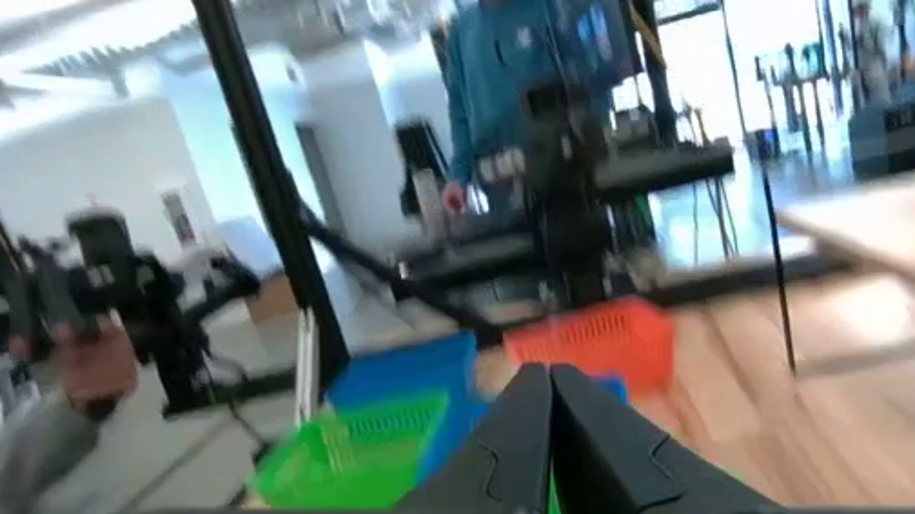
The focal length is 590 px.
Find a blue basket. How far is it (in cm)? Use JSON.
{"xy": [420, 369], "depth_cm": 65.6}
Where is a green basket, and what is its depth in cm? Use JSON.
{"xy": [371, 478], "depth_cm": 44.4}
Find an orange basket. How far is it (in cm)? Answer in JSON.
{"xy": [605, 327], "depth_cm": 63.6}
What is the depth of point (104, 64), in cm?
355.4
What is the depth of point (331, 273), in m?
0.807
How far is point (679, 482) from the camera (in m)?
0.063
